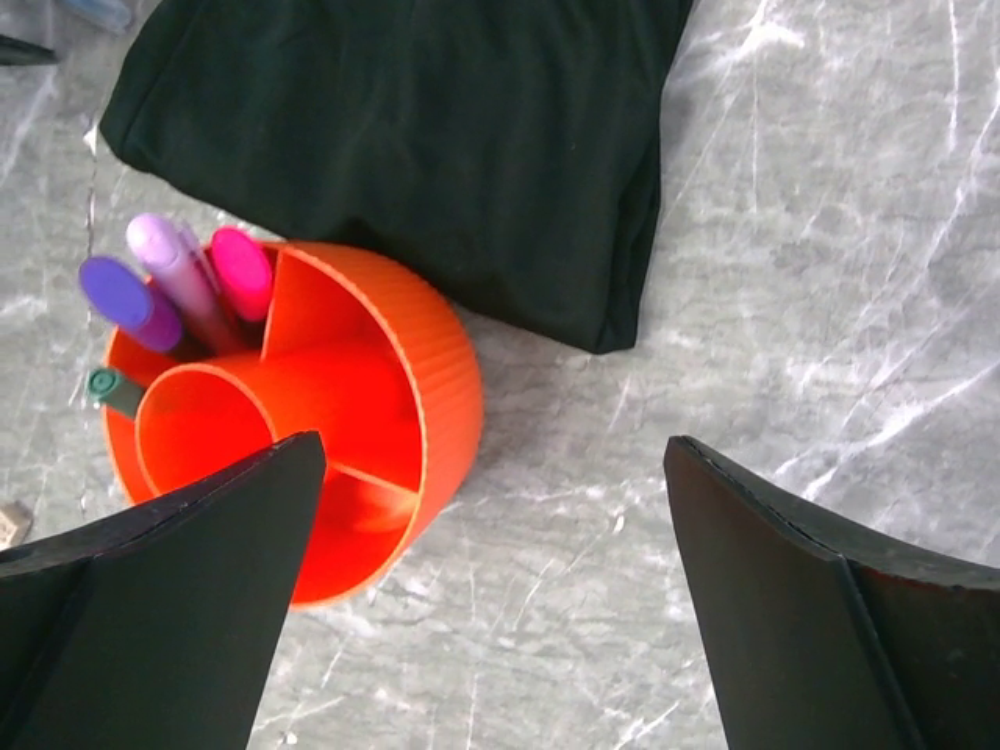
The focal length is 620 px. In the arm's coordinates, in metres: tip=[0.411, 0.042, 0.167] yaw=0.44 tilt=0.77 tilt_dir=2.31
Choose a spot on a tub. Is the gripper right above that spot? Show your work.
Tub: at (422, 375)
Going straight down, the gripper lands at: (592, 363)
Error right in the image ≈ -0.047 m
Error up in the image ≈ 0.006 m
Image right, in the arm's axes = (cos(yaw), sin(yaw)) = (cos(0.44), sin(0.44)) = (0.905, 0.426)
Image up, in the arm's axes = (-sin(yaw), cos(yaw)) = (-0.426, 0.905)
Move = error right × image right + error up × image up = -0.047 × (0.905, 0.426) + 0.006 × (-0.426, 0.905) = (-0.045, -0.015) m
Goal = tip + move = (0.411, 0.042) + (-0.045, -0.015) = (0.366, 0.027) m
Length of the move = √((-0.045)² + (-0.015)²) = 0.047 m
Lined up (within 0.02 m)? 0.047 ≥ 0.02, so no
